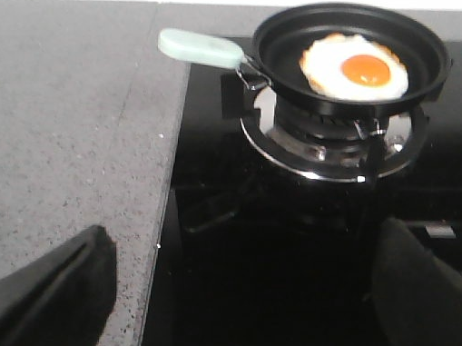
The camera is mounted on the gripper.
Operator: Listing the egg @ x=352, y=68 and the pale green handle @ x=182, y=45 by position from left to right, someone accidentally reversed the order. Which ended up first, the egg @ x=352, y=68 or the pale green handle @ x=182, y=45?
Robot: the egg
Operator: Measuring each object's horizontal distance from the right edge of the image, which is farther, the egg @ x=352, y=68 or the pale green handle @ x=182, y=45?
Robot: the pale green handle
